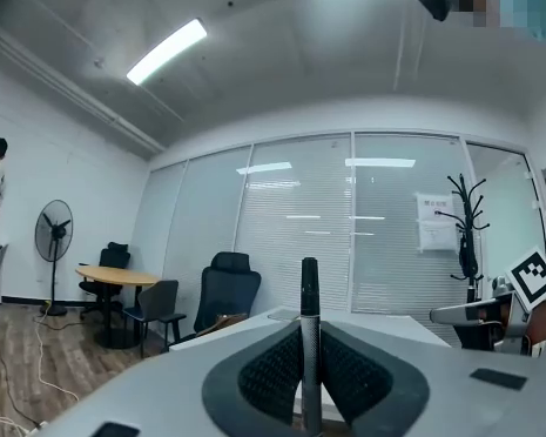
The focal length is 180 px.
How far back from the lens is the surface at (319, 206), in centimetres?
150.3 cm

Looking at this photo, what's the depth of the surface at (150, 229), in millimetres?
2502 mm

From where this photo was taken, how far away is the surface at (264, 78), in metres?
2.424 m

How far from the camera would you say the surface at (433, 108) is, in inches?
51.2 in

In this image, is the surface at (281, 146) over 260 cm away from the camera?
No

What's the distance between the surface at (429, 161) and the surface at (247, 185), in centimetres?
181.5 cm

